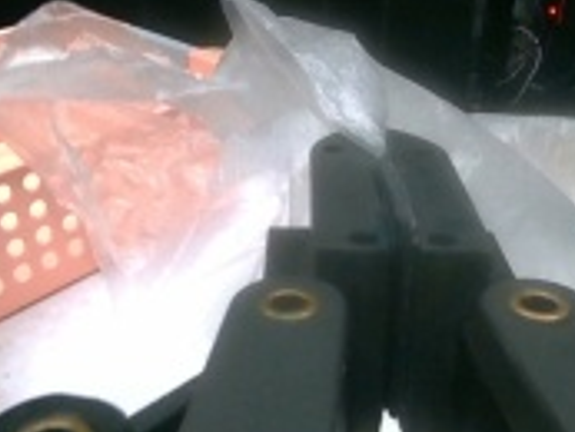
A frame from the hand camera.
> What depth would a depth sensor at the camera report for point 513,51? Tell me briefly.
Approximately 191.8 cm.
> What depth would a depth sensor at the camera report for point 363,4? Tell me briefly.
Approximately 144.1 cm.
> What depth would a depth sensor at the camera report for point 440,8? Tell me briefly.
Approximately 156.1 cm.
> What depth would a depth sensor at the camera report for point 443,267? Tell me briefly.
Approximately 7.8 cm.
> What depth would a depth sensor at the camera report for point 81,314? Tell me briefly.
Approximately 37.0 cm.
